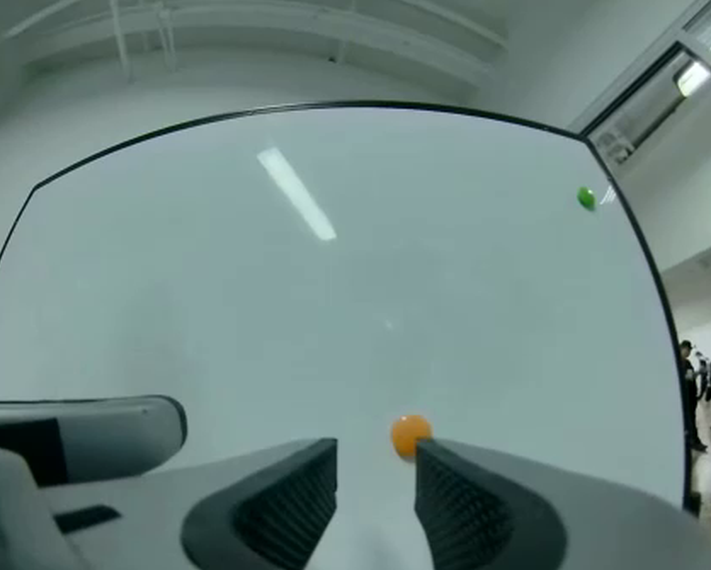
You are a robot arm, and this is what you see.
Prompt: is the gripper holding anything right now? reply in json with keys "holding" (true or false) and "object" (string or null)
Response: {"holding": false, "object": null}

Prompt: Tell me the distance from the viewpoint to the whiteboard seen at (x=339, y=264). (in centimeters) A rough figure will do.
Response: 23

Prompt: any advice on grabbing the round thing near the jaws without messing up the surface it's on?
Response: close the jaws gently around its sides and pull it straight off so you don't scrape the surface.

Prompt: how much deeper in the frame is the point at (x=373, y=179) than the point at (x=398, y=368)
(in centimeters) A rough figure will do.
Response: 8

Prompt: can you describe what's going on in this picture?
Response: a two-fingered gripper is facing a big glossy white board with a dark frame, with an orange round piece near its fingers and a green one up toward the top right corner. a light is reflected on the board, and there are pale walls around it. a person in dark clothes is partly visible off at the right edge.

